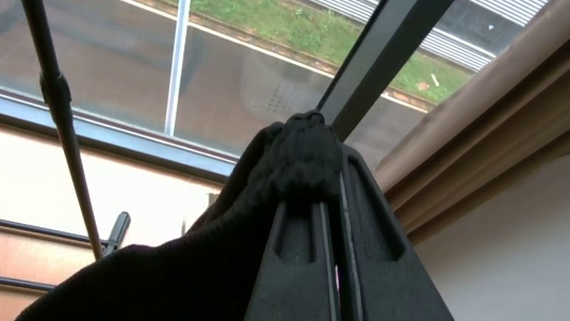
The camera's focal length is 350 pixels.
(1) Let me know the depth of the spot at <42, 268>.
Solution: ~106.1 centimetres.
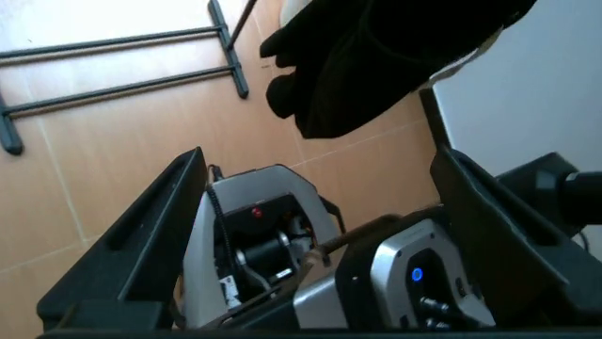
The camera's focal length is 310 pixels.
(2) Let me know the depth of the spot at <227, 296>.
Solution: ~87.7 centimetres.
